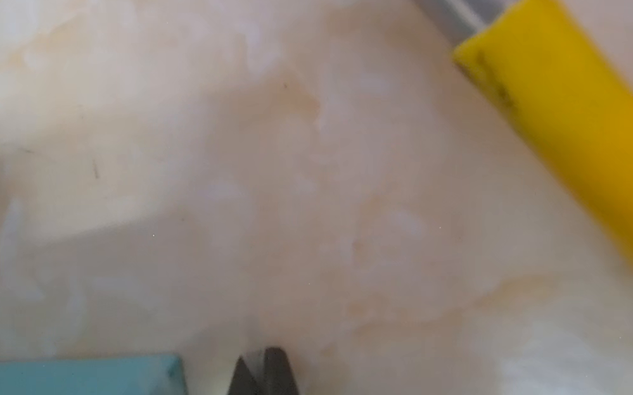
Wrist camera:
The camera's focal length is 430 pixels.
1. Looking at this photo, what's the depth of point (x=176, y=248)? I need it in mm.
The depth is 102 millimetres.
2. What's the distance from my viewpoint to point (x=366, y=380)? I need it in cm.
10 centimetres or so.
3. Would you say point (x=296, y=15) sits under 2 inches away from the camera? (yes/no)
No
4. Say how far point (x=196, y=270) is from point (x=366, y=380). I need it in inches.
It comes to 2 inches.
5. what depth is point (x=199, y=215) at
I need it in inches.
Point (x=199, y=215) sits about 4 inches away.
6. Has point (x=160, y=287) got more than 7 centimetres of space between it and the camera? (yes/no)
Yes
